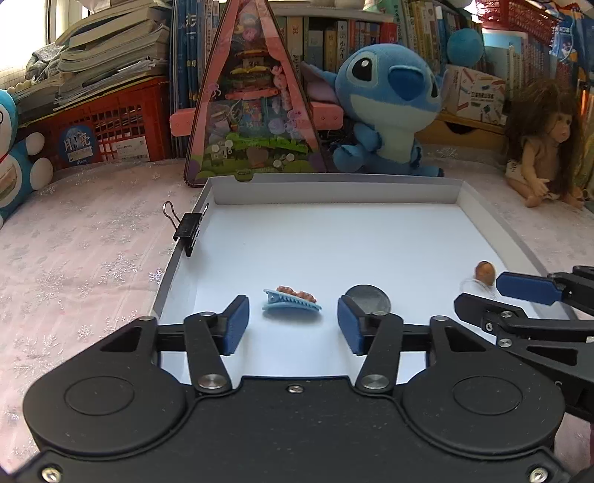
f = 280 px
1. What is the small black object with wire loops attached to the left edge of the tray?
A binder clip.
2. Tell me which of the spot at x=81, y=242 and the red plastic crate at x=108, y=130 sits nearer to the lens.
It looks like the spot at x=81, y=242 is nearer.
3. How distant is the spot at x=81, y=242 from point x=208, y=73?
Just about 0.232 metres.
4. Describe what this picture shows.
A black robot gripper reaches over a white tray holding a few small objects, with plush toys, a doll and shelves of books behind it.
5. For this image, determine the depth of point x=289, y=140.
Close to 0.327 metres.
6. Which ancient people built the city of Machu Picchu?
The Inca built Machu Picchu.
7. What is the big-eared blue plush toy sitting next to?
It is sitting next to a tall triangular toy box with pink decorations.
